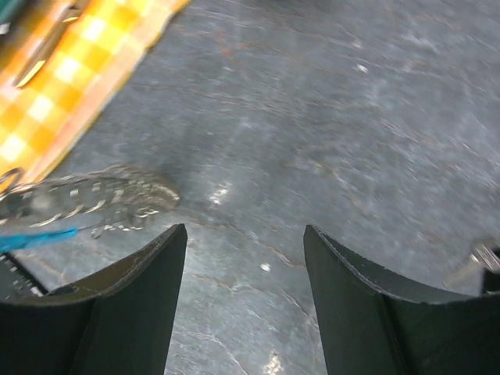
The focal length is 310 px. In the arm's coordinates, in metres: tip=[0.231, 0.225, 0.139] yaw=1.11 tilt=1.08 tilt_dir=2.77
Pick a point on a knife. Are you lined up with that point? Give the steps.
Knife: pixel (73, 12)
Where the gripper would land if lowered straight down: (269, 240)
Offset right in the image: about -0.215 m
Offset up in the image: about 0.255 m
Image right, in the arm's axes = (cos(yaw), sin(yaw)) = (cos(1.11), sin(1.11)) = (0.445, 0.896)
Image up, in the arm's axes = (-sin(yaw), cos(yaw)) = (-0.896, 0.445)
Move = offset right * image right + offset up * image up = -0.215 * (0.445, 0.896) + 0.255 * (-0.896, 0.445) = (-0.324, -0.079) m
Goal = tip + move = (0.231, 0.225) + (-0.324, -0.079) = (-0.093, 0.146) m
Length of the move = sqrt((-0.324)^2 + (-0.079)^2) = 0.333 m
Lined up (within 0.02 m)? 0.333 >= 0.02, so no
